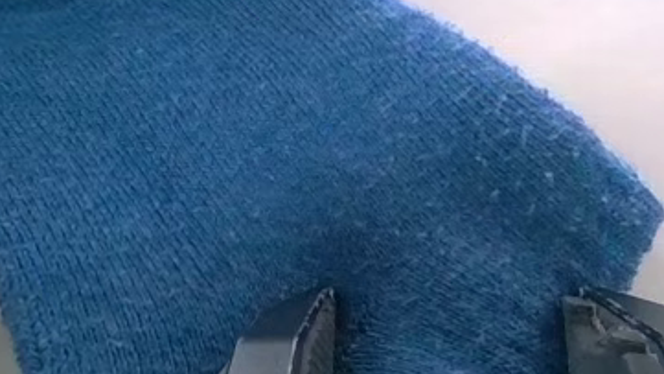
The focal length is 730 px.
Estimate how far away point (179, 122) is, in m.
0.107
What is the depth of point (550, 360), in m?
0.095
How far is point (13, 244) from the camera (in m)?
0.094
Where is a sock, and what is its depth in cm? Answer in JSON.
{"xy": [87, 6], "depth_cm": 11.4}
